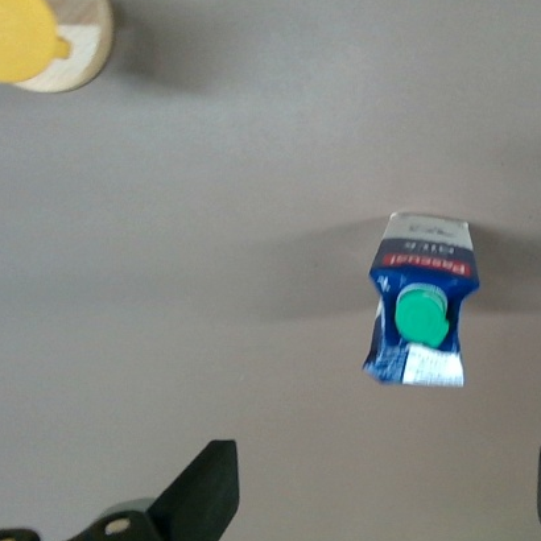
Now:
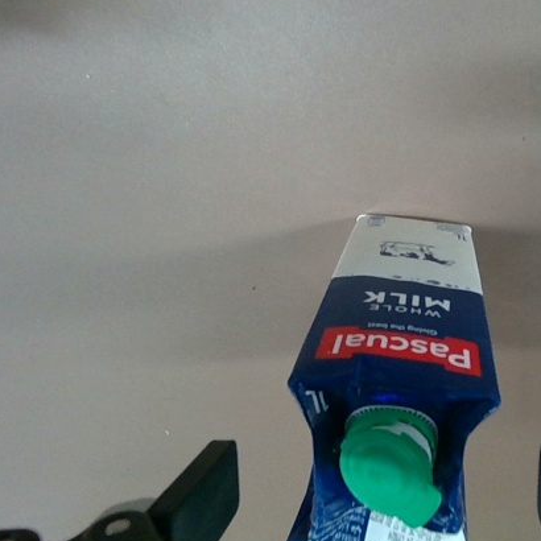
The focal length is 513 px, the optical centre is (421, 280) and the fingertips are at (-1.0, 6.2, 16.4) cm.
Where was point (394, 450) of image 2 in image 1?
[424, 305]
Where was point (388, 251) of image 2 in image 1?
[414, 228]
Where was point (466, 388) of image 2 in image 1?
[462, 280]
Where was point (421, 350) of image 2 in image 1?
[438, 264]
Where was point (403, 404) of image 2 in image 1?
[428, 286]
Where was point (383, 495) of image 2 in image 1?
[417, 329]
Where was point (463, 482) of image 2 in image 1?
[458, 331]
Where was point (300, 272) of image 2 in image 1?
[349, 252]
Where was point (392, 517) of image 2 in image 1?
[421, 352]
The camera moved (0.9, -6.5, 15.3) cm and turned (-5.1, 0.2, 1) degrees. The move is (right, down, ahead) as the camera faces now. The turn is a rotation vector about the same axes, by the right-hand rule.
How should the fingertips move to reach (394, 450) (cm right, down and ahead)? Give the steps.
Match in image 1: (424, 305)
Lens distortion: small
Without the rotation = (424, 305) rotated by (5.1, -0.2, -1) degrees = (422, 259)
Disparity in y = 259 - 450 = -191 px
Pixels from centre = 259 - 280 = -21 px
Depth = (focal length * move down - pixels from centre * move ahead) / disparity = (513 * (-6.5) - (-21) * 15.3) / (-191) = (-3334.5 - (-321.3)) / (-191) = -3013.2 / (-191) = 15.8 cm
Right of the camera = (x - centre x) * depth / focal length = (394 - 421) * 15.8 / 513 = -0.8 cm
Down from the camera = (y - centre y) * depth / focal length = (450 - 280) * 15.8 / 513 = 5.2 cm
Offset = (right, down, depth) - fingertips = (-0.8, 5.2, 15.8) - (-1.0, 6.2, 16.4) = (0.2, -1.0, -0.6) cm
If I closed now, would that point be between the fingertips? yes
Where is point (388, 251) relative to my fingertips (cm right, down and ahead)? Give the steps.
Match in image 1: (414, 228)
Lens distortion: small
Without the rotation = (414, 228) rotated by (5.1, -0.2, -1) degrees = (411, 181)
Disparity in y = 181 - 251 = -70 px
Pixels from centre = 181 - 280 = -99 px
Depth = (focal length * move down - pixels from centre * move ahead) / disparity = (513 * (-6.5) - (-99) * 15.3) / (-70) = (-3334.5 - (-1514.7)) / (-70) = -1819.8 / (-70) = 26.0 cm
Right of the camera = (x - centre x) * depth / focal length = (388 - 421) * 26.0 / 513 = -1.7 cm
Down from the camera = (y - centre y) * depth / focal length = (251 - 280) * 26.0 / 513 = -1.5 cm
Offset = (right, down, depth) - fingertips = (-1.7, -1.5, 26.0) - (-1.0, 6.2, 16.4) = (-0.7, -7.7, 9.6) cm
If I closed now, would that point be between the fingertips? no
